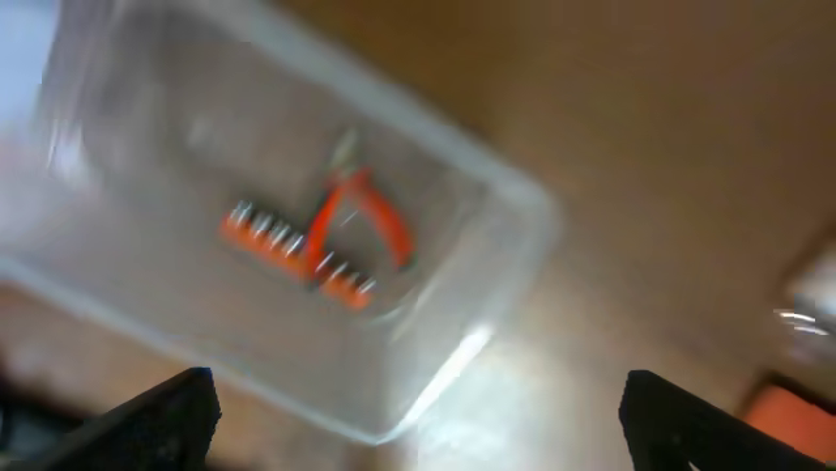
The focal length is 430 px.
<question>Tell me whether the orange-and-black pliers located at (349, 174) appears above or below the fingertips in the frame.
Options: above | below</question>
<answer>above</answer>
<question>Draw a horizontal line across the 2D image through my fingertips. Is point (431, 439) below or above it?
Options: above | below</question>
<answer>below</answer>
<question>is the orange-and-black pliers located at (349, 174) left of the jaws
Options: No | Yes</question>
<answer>Yes</answer>
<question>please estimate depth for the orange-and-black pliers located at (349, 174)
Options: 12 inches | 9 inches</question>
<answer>12 inches</answer>
